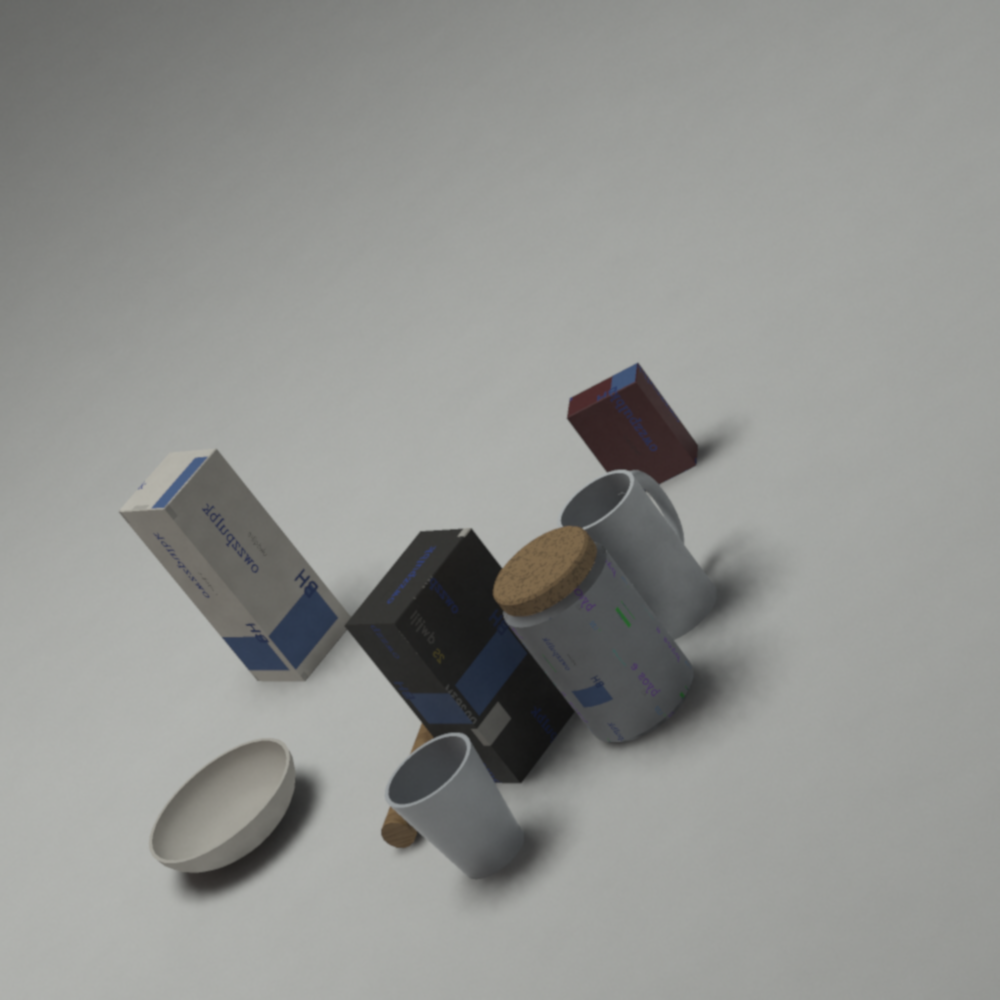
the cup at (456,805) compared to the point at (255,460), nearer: the cup at (456,805)
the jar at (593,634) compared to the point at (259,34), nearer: the jar at (593,634)
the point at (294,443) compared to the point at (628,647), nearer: the point at (628,647)
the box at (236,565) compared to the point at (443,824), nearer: the point at (443,824)
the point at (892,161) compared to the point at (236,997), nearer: the point at (236,997)
